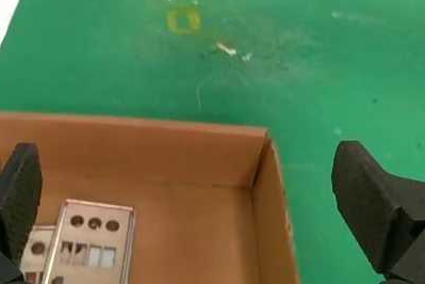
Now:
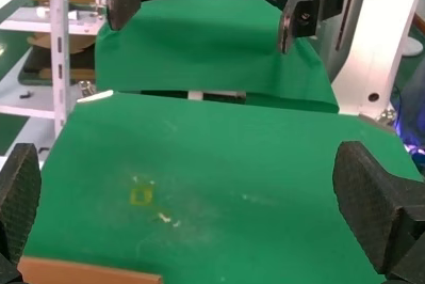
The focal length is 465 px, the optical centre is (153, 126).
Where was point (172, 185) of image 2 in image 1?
[225, 4]
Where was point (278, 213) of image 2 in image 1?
[390, 34]
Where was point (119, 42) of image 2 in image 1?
out of view
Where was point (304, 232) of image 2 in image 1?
out of view
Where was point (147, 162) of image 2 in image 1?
out of view
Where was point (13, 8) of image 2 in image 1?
out of view
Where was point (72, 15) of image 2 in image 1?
out of view
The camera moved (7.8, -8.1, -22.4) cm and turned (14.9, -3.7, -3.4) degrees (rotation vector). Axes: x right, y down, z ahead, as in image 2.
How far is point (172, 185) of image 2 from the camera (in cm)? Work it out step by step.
In image 1: (225, 4)
Lens distortion: small
With the camera's turn undone = (225, 4) rotated by (-14.9, 3.7, 3.4) degrees = (257, 132)
Parallax in x = 257 − 172 = 85 px
Pixels from centre = 257 − 153 = 104 px
Depth = (focal length × move right − pixels from centre × move ahead) ÷ parallax = (465 × 7.8 − 104 × (-22.4)) ÷ 85 = (3627 − (-2329.6)) ÷ 85 = 5956.6 ÷ 85 = 70.1 cm
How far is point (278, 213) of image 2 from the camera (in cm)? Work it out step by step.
In image 1: (390, 34)
Lens distortion: small
With the camera's turn undone = (390, 34) rotated by (-14.9, 3.7, 3.4) degrees = (427, 170)
Parallax in x = 427 − 278 = 149 px
Pixels from centre = 427 − 153 = 274 px
Depth = (focal length × move right − pixels from centre × move ahead) ÷ parallax = (465 × 7.8 − 274 × (-22.4)) ÷ 149 = (3627 − (-6137.6)) ÷ 149 = 9764.6 ÷ 149 = 65.5 cm
